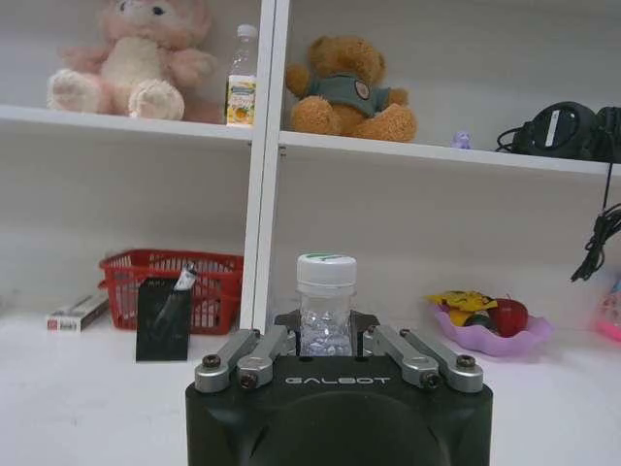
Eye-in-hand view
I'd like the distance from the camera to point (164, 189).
approximately 0.782 m

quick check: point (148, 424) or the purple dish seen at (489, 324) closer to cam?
point (148, 424)

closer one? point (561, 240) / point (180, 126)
point (180, 126)

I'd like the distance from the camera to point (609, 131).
approximately 0.596 m

